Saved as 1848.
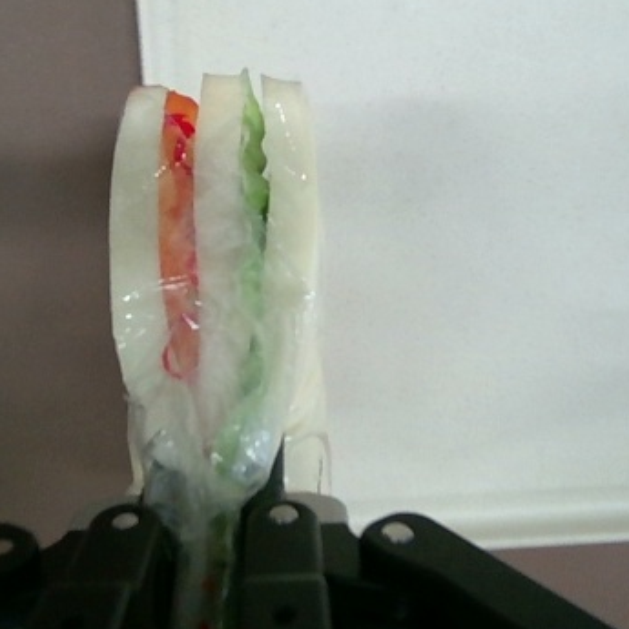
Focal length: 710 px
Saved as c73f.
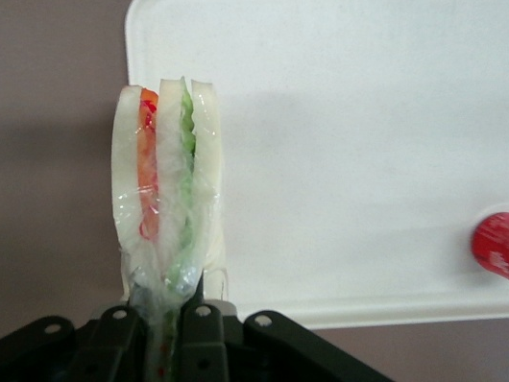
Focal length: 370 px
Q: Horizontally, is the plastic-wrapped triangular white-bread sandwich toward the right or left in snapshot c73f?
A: left
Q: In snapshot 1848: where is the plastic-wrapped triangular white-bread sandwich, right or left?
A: left
